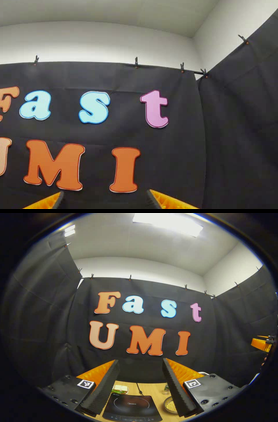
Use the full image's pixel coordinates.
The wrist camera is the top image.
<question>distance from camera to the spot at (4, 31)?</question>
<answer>175 cm</answer>
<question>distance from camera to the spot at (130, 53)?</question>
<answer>209 cm</answer>
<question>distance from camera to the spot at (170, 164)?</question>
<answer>85 cm</answer>
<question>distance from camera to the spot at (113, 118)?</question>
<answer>89 cm</answer>
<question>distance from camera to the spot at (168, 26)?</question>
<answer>233 cm</answer>
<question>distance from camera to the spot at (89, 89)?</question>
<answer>94 cm</answer>
